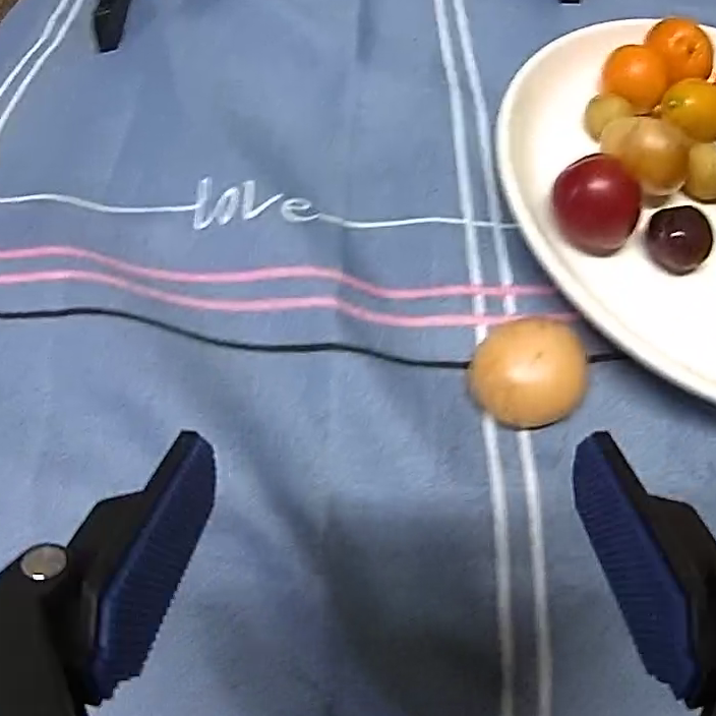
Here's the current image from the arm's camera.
Query: Someone wants to drag the white plate at pixel [682, 331] to the tan round fruit at pixel [530, 371]. Do they drag it right or left in the picture?
Result: left
Query: Estimate the width of the tan round fruit at pixel [530, 371]: is it above 3cm? Write 1 for yes and 0 for no.
Result: 1
